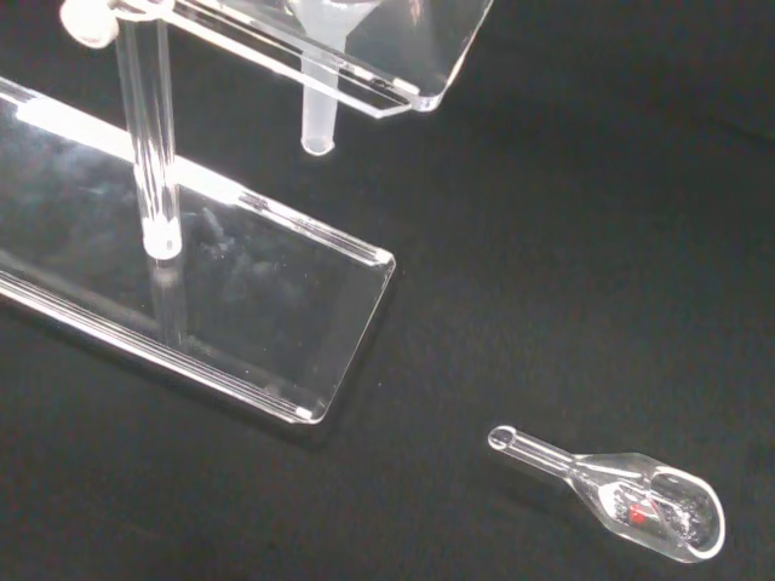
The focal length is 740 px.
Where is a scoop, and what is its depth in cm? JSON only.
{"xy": [625, 495], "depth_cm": 31.9}
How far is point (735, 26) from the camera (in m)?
0.521
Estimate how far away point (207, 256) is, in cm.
34.4
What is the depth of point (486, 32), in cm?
46.3
